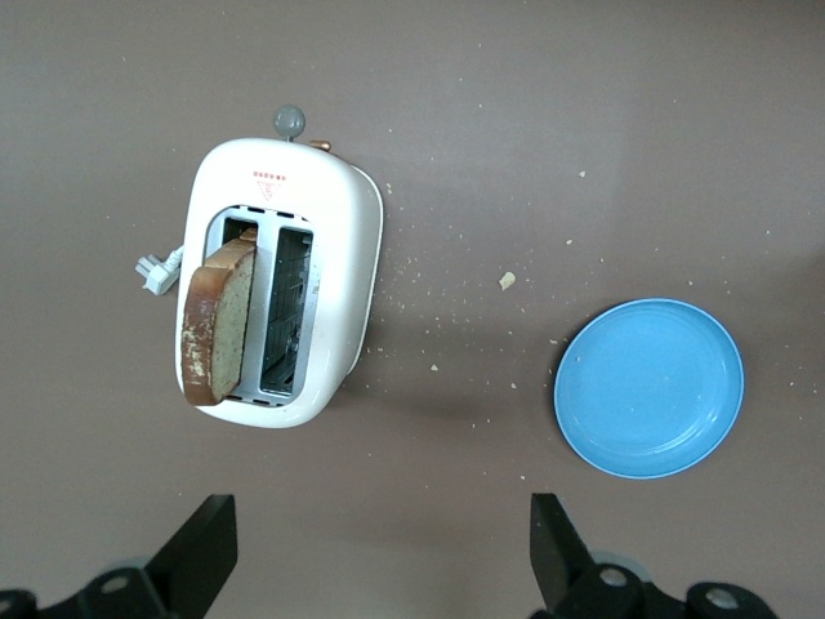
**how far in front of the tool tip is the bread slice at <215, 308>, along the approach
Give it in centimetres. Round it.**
15 centimetres forward.

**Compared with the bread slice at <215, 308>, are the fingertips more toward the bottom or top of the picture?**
The fingertips are nearer the bottom of the picture than the bread slice at <215, 308>.

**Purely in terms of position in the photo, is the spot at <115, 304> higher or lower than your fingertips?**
In the photo, the spot at <115, 304> appears higher than the fingertips.

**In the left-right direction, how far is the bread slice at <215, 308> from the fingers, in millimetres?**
It comes to 114 millimetres to the left.

